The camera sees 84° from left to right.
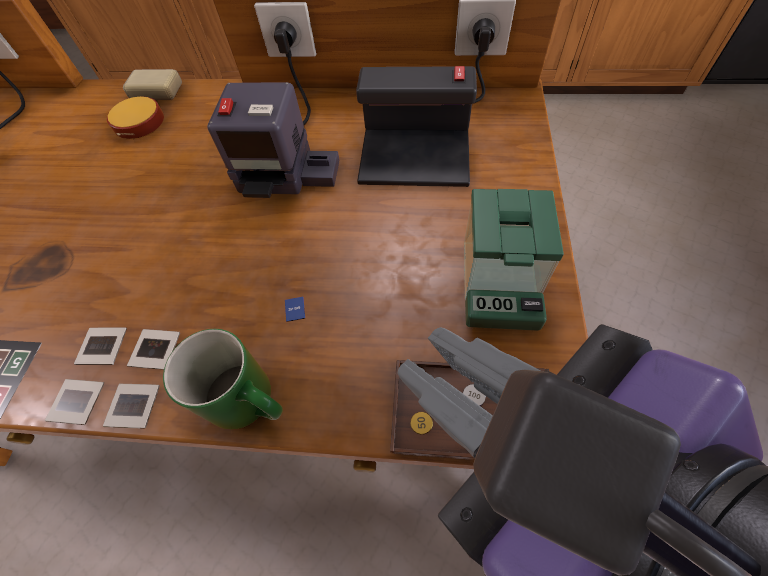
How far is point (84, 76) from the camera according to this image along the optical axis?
2.27 m

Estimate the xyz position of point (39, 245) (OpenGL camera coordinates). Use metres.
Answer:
(-0.507, 0.063, -0.623)

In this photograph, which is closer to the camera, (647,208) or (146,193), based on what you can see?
(146,193)

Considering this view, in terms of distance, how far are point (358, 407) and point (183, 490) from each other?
0.96 m

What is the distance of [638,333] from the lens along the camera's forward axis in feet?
4.36

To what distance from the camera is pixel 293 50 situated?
722 mm

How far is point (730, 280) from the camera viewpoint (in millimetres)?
1409

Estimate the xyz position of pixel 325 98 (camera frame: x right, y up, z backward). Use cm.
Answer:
(-10.6, 34.5, -77.0)

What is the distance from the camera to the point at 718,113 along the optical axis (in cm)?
184.0

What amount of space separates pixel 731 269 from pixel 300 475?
154.1cm

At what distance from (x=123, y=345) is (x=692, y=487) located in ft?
1.92

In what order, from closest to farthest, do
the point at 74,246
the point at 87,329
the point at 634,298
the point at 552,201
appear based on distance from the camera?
the point at 552,201 → the point at 87,329 → the point at 74,246 → the point at 634,298

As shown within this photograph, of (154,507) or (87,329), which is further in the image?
(154,507)

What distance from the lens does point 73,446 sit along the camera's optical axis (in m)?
1.24

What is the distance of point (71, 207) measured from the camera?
2.167 ft

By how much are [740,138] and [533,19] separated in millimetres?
1671

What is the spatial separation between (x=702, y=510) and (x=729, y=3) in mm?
2188

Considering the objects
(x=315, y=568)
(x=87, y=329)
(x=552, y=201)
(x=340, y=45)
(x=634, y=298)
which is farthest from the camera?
(x=634, y=298)

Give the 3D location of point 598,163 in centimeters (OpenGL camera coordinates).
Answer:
(87.3, 50.7, -172.3)

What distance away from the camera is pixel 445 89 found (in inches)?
23.12

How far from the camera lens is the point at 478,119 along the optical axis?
28.20 inches

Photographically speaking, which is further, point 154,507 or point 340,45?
point 154,507

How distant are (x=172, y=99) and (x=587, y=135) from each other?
1654 millimetres
